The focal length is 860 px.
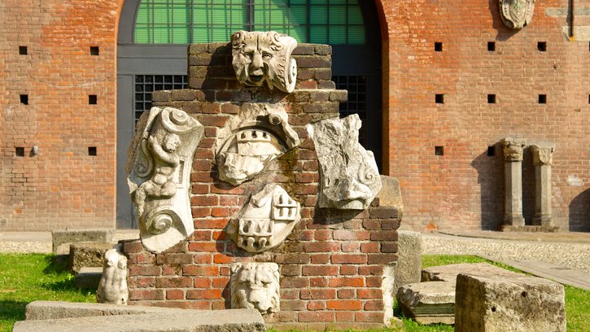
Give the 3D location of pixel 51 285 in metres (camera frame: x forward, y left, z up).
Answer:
(8.72, 2.48, -1.21)

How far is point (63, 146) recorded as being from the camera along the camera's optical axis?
627 inches

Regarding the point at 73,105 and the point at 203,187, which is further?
the point at 73,105

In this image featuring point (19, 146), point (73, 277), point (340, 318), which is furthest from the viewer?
point (19, 146)

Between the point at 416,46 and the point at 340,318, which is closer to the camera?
the point at 340,318

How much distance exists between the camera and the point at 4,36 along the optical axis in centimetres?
1581

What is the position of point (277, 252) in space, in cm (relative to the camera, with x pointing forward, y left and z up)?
(641, 13, -64)

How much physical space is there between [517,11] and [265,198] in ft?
38.4

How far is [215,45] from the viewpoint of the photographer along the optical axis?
21.6 ft

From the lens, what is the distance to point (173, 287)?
248 inches

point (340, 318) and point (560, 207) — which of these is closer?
point (340, 318)

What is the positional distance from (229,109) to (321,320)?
1.72 m

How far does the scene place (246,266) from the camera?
6.29 metres

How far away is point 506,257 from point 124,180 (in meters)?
7.65

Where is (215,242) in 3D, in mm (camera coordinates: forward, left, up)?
(6396, 593, -571)

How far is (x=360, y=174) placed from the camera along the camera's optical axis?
6.46 m

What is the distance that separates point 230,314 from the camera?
209 inches

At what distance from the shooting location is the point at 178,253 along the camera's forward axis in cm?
634

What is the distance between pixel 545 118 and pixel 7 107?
10.3 metres

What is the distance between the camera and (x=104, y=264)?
627cm

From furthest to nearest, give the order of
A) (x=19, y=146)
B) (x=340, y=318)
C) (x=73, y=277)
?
(x=19, y=146), (x=73, y=277), (x=340, y=318)

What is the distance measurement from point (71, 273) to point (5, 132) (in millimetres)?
6951

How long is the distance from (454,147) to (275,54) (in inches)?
430
